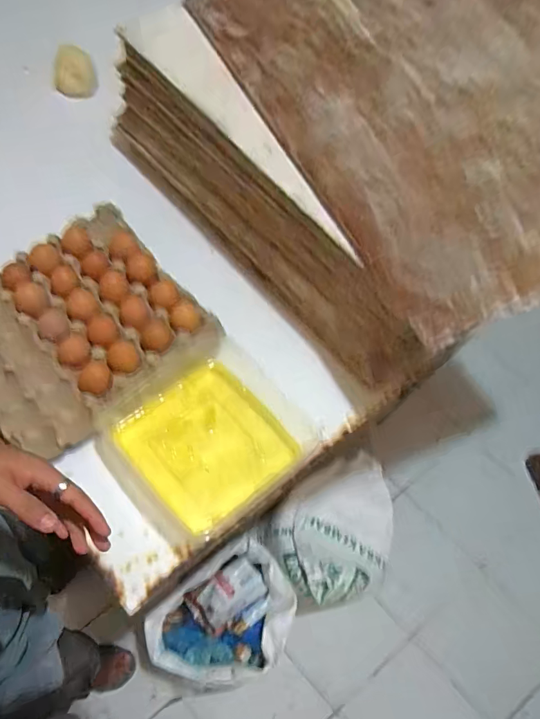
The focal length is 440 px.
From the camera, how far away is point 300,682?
3.639 ft

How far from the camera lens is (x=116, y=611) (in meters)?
1.049

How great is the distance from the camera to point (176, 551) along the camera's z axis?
19.40 inches

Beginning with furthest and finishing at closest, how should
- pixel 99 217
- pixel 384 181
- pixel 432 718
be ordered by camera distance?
pixel 432 718 → pixel 99 217 → pixel 384 181

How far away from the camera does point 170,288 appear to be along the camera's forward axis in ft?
2.066

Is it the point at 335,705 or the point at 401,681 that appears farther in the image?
the point at 401,681

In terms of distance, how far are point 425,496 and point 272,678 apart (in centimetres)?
98.1

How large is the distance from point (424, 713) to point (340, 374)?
1.068 m

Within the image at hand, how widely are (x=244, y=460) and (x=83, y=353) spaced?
25.9cm

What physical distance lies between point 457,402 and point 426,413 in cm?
8.0

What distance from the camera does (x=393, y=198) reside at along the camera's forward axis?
1.997 feet

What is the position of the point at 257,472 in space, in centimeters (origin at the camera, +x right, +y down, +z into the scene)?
(-2.0, 15.1, 55.8)

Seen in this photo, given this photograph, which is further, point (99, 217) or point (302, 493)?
point (302, 493)

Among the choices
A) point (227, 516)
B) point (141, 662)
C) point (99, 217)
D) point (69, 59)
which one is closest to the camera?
point (227, 516)

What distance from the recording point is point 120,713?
91.1 cm

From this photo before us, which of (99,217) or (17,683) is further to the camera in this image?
(99,217)

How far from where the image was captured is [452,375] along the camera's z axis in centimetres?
140.5

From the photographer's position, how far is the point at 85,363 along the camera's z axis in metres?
0.556

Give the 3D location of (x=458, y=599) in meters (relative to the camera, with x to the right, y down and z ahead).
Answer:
(0.511, 0.688, 1.255)

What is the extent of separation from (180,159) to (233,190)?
130mm

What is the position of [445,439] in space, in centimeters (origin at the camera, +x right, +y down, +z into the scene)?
(47.8, 26.6, 140.3)

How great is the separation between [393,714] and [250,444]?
108.8 centimetres

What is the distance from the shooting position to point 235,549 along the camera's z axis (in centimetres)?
97.4
